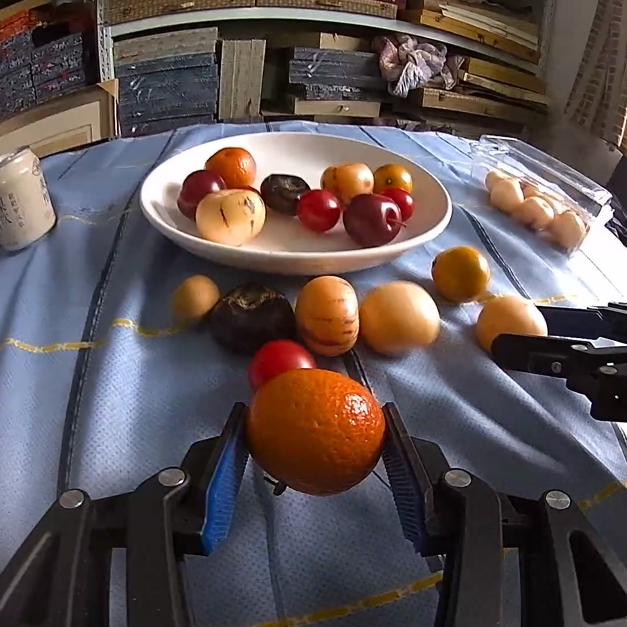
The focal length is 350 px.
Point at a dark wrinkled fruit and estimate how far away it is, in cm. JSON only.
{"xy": [252, 314], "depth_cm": 17.5}
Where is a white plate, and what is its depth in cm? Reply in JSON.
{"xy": [290, 242], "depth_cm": 24.4}
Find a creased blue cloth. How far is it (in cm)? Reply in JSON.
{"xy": [25, 375], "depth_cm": 15.1}
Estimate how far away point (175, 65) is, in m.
0.94
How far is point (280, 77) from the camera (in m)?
1.16
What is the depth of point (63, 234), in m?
0.25
